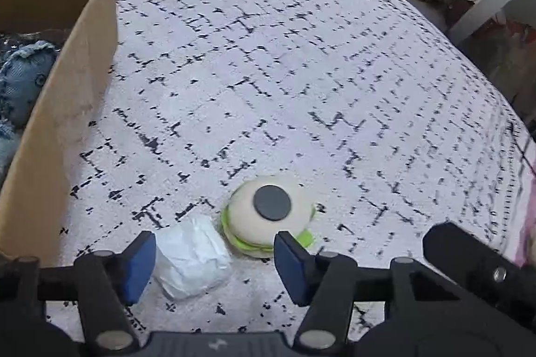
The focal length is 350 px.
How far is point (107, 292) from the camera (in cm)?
7.7
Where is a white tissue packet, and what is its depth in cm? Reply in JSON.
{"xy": [192, 262], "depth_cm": 17.7}
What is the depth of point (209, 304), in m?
0.192
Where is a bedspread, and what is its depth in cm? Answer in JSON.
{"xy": [290, 41], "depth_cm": 33.8}
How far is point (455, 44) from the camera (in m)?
0.625
